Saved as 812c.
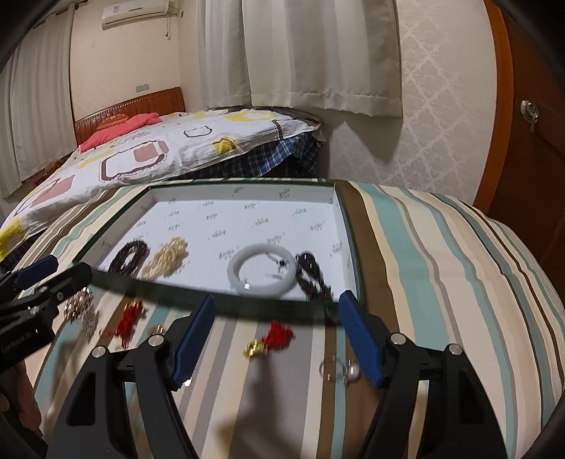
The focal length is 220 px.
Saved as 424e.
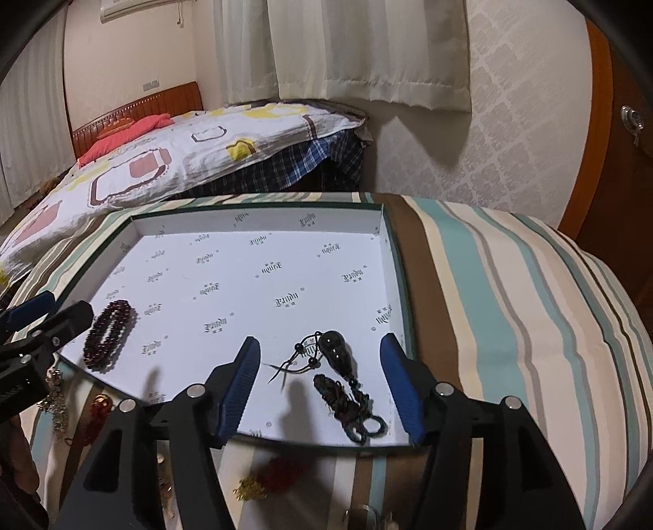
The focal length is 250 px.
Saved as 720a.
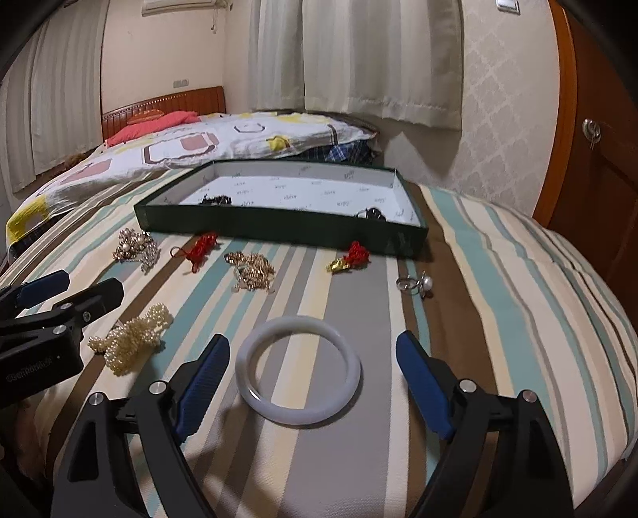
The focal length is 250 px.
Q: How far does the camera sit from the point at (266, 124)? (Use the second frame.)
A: About 67.0 cm
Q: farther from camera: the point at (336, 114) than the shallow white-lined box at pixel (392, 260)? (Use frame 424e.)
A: Yep
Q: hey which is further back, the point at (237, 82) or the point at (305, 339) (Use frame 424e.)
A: The point at (237, 82)
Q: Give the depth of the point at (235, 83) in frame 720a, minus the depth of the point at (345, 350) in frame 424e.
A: 171.0 cm
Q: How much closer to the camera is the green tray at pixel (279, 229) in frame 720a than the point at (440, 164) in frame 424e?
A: 42.8 cm
